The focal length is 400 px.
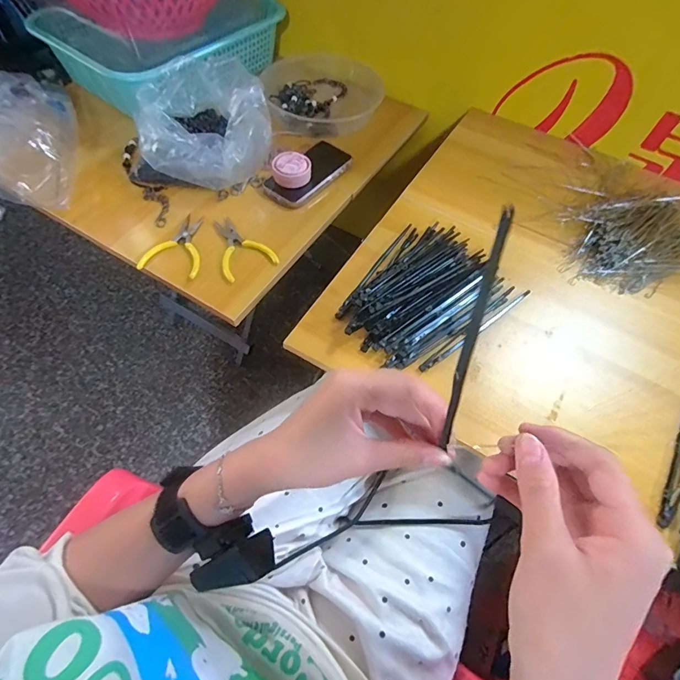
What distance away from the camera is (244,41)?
0.72 m

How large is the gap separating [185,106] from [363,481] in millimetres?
638

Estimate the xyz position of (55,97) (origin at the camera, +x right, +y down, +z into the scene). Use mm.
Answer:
(-478, -409, 679)

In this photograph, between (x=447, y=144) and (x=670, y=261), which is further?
(x=447, y=144)

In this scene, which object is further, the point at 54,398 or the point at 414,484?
the point at 54,398

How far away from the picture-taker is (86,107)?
713 mm

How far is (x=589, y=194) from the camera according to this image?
0.61m

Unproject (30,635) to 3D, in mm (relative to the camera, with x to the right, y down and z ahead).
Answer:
(-169, 161, 220)

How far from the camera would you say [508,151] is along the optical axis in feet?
2.18

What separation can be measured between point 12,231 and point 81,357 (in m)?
0.51

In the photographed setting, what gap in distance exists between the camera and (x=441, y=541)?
0.43 meters

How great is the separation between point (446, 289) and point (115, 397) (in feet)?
2.74

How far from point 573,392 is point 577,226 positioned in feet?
0.86

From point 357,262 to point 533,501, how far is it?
0.38 m

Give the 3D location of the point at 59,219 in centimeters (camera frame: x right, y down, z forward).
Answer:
(-39.5, -16.9, 56.7)

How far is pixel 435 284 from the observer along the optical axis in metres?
0.49

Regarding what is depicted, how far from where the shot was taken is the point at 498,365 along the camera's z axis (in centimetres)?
45.4

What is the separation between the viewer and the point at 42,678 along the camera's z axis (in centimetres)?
20.5

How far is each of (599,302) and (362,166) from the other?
418mm

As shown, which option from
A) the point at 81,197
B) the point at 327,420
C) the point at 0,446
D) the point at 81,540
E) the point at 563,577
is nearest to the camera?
the point at 563,577

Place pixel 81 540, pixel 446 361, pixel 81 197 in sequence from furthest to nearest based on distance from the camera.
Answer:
1. pixel 81 197
2. pixel 446 361
3. pixel 81 540

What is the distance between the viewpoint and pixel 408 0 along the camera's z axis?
68.2 centimetres
